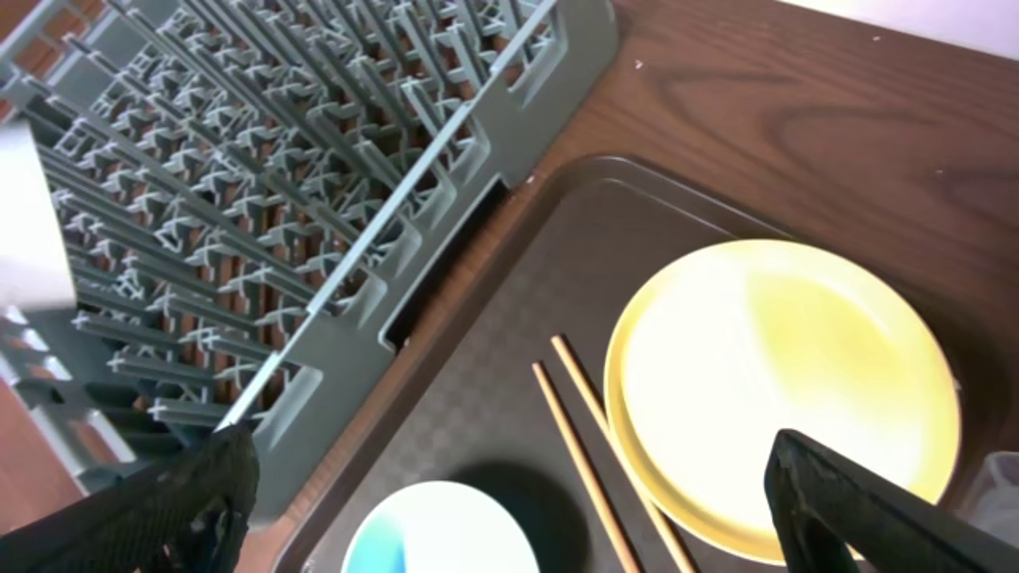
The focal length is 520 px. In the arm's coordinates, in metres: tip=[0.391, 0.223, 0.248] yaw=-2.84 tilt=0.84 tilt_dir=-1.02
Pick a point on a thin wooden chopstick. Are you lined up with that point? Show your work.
Thin wooden chopstick: at (596, 494)
Where the gripper would land if lowered straight down: (613, 483)
Error right in the image ≈ -0.010 m
Error up in the image ≈ -0.006 m
Image right, in the arm's axes = (cos(yaw), sin(yaw)) = (cos(-2.84), sin(-2.84)) = (-0.955, -0.297)
Image up, in the arm's axes = (-sin(yaw), cos(yaw)) = (0.297, -0.955)
Move = error right × image right + error up × image up = -0.010 × (-0.955, -0.297) + (-0.006) × (0.297, -0.955) = (0.008, 0.009) m
Goal = tip + move = (0.391, 0.223) + (0.008, 0.009) = (0.399, 0.232) m
Length of the move = √(0.008² + 0.009²) = 0.012 m
Lined up (within 0.02 m)? 0.012 < 0.02, so yes
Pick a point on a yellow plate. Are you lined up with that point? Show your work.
Yellow plate: at (769, 341)
Where the gripper would land if lowered straight down: (613, 483)
Error right in the image ≈ 0.103 m
Error up in the image ≈ 0.084 m
Image right, in the arm's axes = (cos(yaw), sin(yaw)) = (cos(-2.84), sin(-2.84)) = (-0.955, -0.297)
Image up, in the arm's axes = (-sin(yaw), cos(yaw)) = (0.297, -0.955)
Move = error right × image right + error up × image up = 0.103 × (-0.955, -0.297) + 0.084 × (0.297, -0.955) = (-0.073, -0.111) m
Goal = tip + move = (0.391, 0.223) + (-0.073, -0.111) = (0.318, 0.112) m
Length of the move = √((-0.073)² + (-0.111)²) = 0.133 m
Lined up (within 0.02 m)? 0.133 ≥ 0.02, so no
